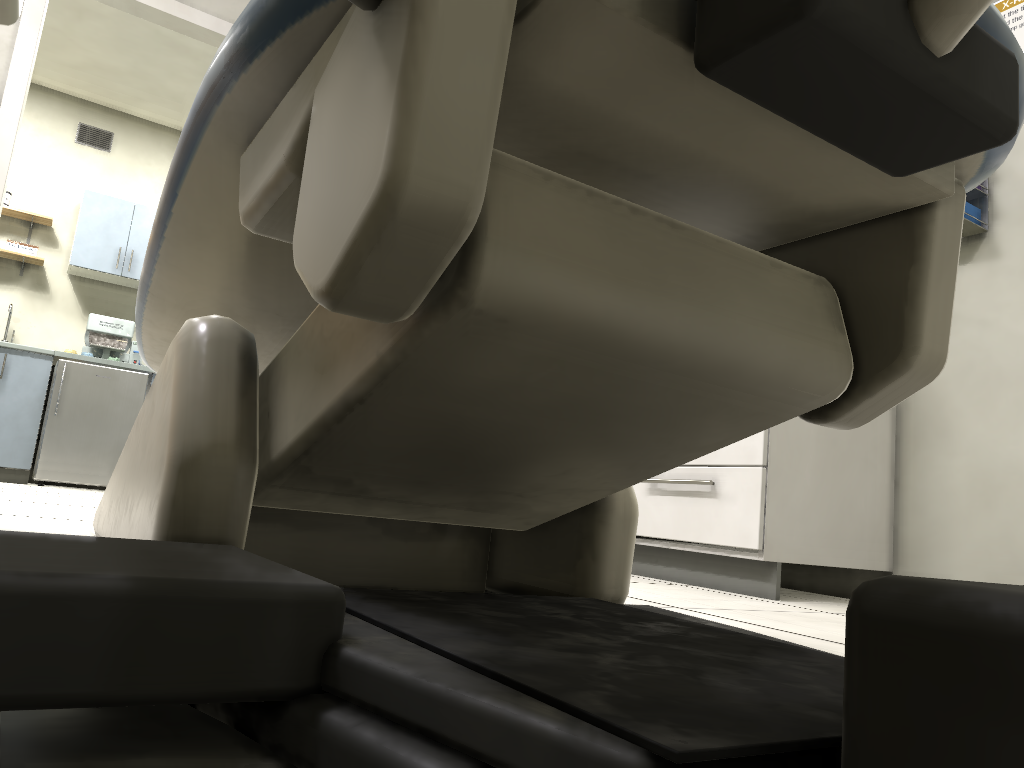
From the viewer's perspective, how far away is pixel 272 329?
3.345 ft

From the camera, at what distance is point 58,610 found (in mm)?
344

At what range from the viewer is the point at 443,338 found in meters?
0.45

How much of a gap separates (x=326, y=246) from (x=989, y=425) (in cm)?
204.1

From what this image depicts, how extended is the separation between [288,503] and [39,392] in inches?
202.96

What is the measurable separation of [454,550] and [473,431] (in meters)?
0.40

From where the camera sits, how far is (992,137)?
0.41 meters

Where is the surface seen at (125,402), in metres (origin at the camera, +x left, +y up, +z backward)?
(2.607, -0.125, -5.229)

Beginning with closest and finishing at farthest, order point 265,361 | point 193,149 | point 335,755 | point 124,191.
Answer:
point 335,755
point 193,149
point 265,361
point 124,191

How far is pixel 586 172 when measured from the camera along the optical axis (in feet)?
1.84

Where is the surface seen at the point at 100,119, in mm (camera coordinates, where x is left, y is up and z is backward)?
(3103, 1995, -5846)

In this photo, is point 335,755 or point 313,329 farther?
point 313,329

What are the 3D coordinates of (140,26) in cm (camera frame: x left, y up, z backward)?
(229.1, 220.4, -477.9)

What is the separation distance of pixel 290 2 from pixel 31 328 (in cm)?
598.6

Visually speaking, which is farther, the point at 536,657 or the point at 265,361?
the point at 265,361

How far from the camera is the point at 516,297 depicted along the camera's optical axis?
1.380 ft

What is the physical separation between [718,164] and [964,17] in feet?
0.60

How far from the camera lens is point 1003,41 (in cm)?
44.8

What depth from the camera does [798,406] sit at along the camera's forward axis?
580mm

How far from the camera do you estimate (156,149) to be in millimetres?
6042

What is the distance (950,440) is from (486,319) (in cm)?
199.4

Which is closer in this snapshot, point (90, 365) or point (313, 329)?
point (313, 329)

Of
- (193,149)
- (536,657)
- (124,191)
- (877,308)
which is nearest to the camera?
(536,657)
